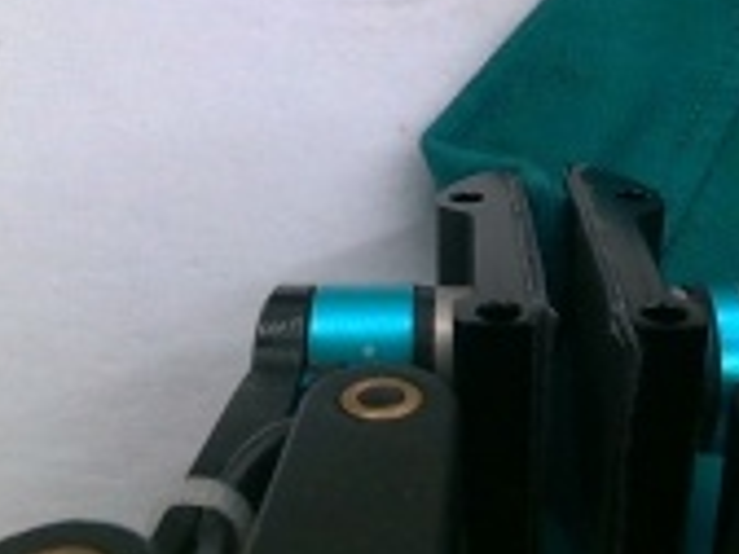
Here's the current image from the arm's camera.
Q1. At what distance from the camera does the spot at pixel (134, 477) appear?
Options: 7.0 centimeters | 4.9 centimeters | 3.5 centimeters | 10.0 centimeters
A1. 10.0 centimeters

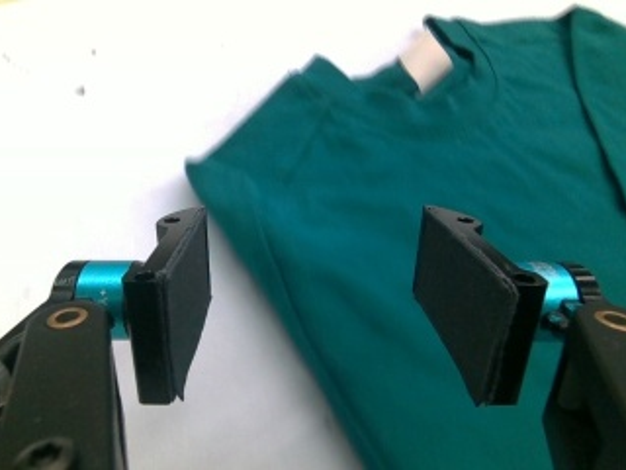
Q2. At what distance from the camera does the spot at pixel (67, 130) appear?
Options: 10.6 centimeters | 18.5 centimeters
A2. 18.5 centimeters

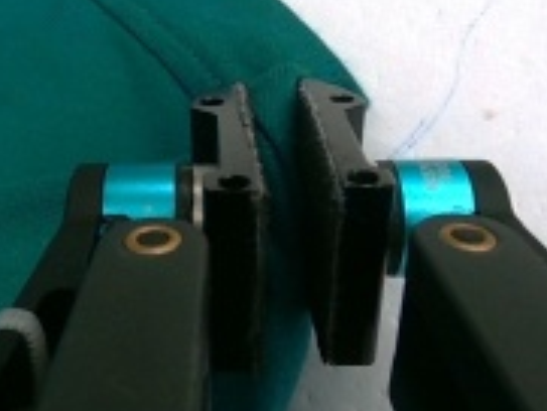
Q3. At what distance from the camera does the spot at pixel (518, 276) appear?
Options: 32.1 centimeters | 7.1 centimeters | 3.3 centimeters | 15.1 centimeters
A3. 7.1 centimeters

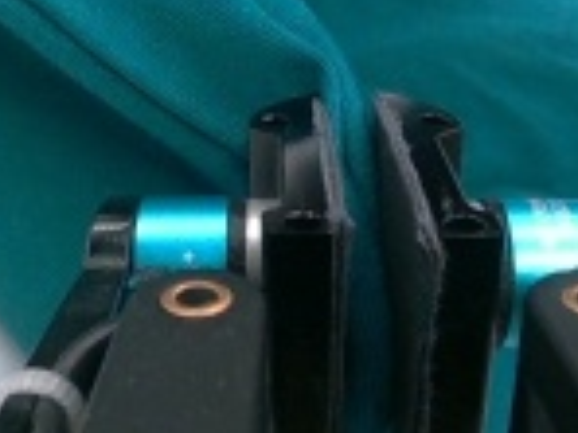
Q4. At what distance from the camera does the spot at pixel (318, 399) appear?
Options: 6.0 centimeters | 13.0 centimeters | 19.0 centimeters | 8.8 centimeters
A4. 8.8 centimeters

